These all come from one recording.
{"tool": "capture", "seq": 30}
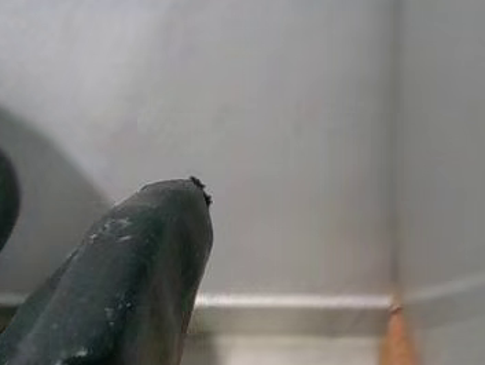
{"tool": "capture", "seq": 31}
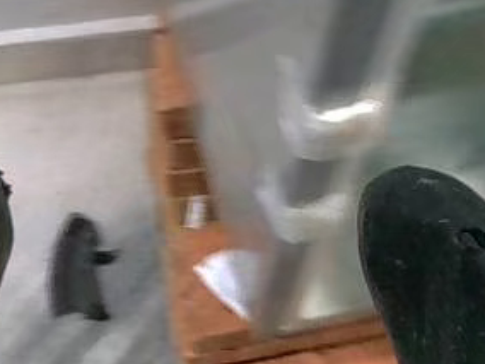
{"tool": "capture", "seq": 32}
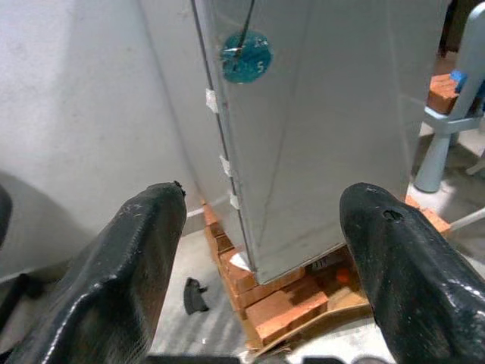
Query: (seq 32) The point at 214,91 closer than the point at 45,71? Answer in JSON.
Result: {"result": true}
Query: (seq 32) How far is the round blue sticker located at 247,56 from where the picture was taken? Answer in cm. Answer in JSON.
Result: {"result_cm": 40.3}
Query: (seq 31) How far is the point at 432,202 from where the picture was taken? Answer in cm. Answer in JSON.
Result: {"result_cm": 8.5}
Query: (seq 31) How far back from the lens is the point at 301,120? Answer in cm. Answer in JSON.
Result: {"result_cm": 24.2}
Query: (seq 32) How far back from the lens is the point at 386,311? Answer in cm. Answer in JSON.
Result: {"result_cm": 7.3}
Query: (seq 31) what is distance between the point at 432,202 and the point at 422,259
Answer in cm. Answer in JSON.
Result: {"result_cm": 0.7}
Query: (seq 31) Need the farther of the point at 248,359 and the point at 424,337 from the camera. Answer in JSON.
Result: {"result": "point at 248,359"}
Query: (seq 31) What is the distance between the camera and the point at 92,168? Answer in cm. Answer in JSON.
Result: {"result_cm": 81.9}
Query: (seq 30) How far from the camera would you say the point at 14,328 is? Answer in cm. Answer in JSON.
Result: {"result_cm": 6.5}
